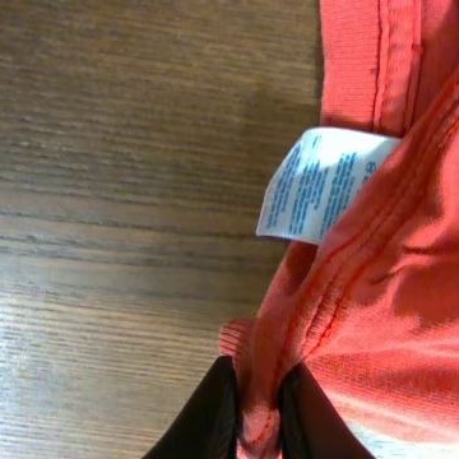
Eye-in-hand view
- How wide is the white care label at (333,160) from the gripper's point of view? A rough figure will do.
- 1 inch
